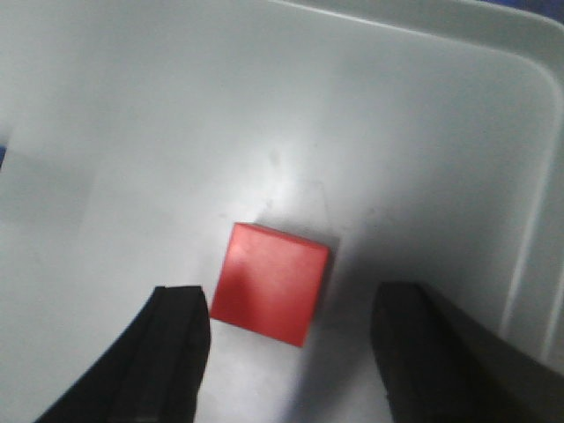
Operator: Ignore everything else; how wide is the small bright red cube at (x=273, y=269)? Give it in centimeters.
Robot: About 3.2 centimeters
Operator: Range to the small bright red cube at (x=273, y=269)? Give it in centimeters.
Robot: About 14.1 centimeters
